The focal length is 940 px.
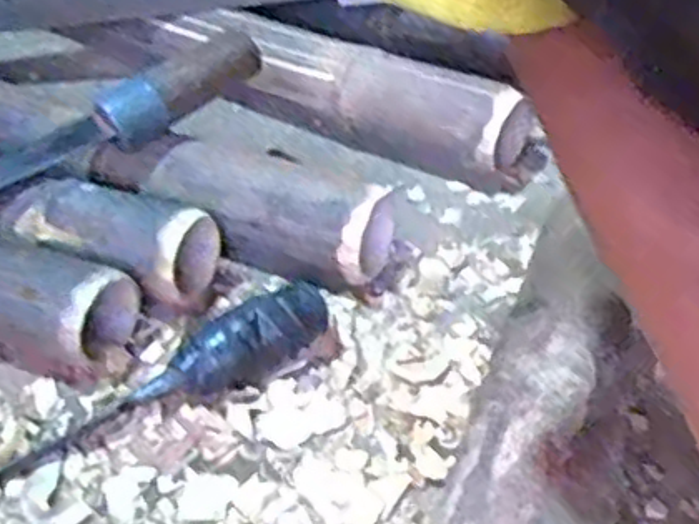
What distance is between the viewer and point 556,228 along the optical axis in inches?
20.58

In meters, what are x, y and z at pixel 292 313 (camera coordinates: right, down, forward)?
(-0.031, 0.028, 0.507)

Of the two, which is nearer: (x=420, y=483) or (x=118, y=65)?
(x=420, y=483)

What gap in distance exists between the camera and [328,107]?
64.0 centimetres

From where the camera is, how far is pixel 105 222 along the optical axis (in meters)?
0.540

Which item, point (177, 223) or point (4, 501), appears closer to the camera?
point (4, 501)

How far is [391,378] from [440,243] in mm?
117

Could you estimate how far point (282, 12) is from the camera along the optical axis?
2.360 ft

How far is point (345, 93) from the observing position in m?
0.642

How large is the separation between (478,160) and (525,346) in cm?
19.4

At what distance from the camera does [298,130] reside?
69.3 cm

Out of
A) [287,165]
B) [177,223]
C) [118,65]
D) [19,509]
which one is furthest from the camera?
[118,65]

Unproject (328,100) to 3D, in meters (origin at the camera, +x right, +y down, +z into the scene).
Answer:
(-0.014, -0.110, 0.641)

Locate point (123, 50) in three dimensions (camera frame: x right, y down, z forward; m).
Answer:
(-0.186, -0.174, 0.769)

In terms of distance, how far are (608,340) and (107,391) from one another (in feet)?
0.859

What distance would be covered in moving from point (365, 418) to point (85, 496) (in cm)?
14.6

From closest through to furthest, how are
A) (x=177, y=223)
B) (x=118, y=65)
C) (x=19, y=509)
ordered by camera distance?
(x=19, y=509) → (x=177, y=223) → (x=118, y=65)

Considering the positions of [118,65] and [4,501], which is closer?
[4,501]

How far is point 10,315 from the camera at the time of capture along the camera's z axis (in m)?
0.507

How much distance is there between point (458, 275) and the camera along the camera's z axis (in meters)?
0.569

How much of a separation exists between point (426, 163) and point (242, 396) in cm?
21.9

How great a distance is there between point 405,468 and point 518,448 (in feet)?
0.285

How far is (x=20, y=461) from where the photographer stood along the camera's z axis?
47.3 cm
